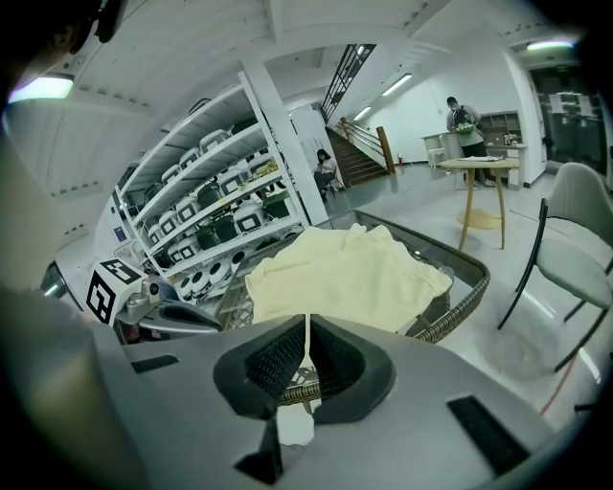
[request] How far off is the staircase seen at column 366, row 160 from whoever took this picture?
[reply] 392.3 cm
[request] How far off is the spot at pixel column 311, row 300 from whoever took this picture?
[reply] 28.6 cm
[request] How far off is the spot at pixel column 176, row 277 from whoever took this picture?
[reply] 191.8 cm
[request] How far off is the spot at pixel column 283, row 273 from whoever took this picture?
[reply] 42.4 cm
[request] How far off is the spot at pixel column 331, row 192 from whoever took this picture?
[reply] 351.4 cm
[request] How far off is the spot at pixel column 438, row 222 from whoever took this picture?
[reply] 135.1 cm
